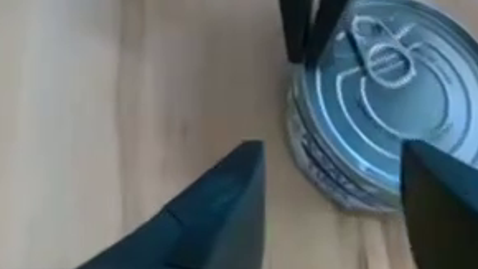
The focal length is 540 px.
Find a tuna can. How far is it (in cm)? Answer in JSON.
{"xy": [403, 84], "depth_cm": 20.7}
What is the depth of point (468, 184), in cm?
8.4
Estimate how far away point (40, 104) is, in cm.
19.3
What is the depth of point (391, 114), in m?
0.200
